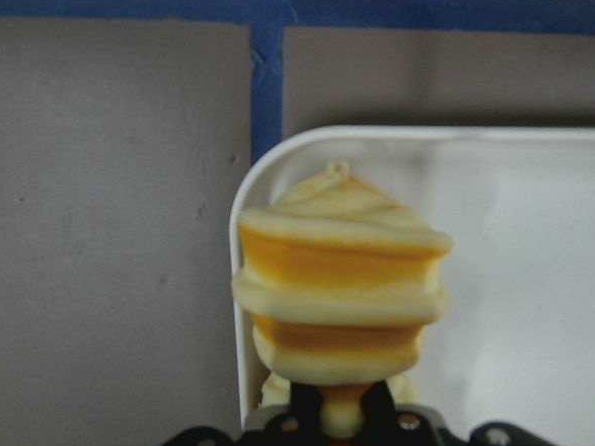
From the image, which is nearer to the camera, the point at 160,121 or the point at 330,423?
the point at 330,423

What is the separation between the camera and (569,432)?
6.86 inches

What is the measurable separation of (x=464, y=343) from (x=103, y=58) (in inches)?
5.95

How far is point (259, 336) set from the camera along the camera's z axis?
5.11 inches

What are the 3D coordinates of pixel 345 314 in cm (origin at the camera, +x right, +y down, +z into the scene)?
(1.2, 2.3, 11.9)

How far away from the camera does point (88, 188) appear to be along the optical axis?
160 mm

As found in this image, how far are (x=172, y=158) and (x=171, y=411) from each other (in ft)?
0.339

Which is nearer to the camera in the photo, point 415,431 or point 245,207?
point 415,431

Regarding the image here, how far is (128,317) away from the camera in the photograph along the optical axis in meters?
0.176

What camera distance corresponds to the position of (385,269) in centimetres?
12.0

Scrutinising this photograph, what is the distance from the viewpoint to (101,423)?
0.641 feet

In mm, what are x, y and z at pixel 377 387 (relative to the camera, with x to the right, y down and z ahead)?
(23, 47, 134)

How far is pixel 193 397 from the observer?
0.612 ft

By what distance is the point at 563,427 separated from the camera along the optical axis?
0.174 meters

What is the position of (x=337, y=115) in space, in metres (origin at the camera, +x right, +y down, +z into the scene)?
(0.012, -0.033, 0.144)

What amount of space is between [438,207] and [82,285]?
128mm

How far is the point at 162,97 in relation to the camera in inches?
5.78

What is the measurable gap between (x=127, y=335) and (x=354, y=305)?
0.101m

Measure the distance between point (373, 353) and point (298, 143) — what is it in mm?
62

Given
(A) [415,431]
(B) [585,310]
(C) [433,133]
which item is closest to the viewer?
(A) [415,431]

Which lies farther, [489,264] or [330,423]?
[489,264]

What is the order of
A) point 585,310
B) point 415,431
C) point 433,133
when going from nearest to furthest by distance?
point 415,431, point 433,133, point 585,310

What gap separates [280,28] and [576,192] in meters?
0.102
